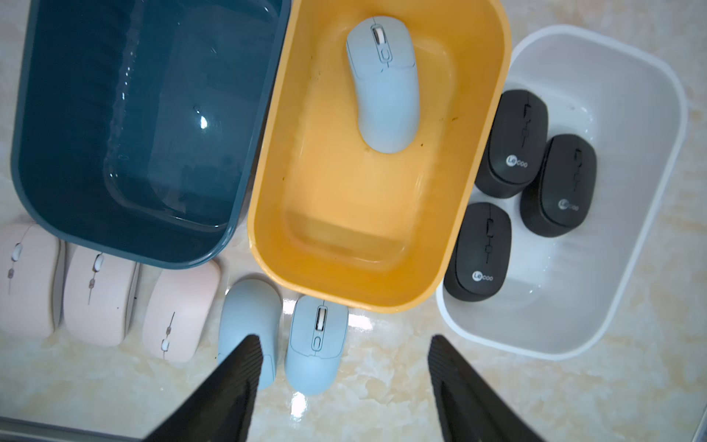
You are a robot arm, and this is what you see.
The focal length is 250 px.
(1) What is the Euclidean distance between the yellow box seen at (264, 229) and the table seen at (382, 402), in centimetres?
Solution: ~23.5 centimeters
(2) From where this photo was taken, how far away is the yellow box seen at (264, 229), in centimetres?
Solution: ~20.9 centimeters
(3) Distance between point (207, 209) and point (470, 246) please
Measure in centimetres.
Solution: ~26.0 centimeters
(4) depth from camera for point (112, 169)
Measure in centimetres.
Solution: ~22.6 centimeters
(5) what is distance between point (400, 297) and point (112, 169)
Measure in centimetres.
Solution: ~28.2 centimeters
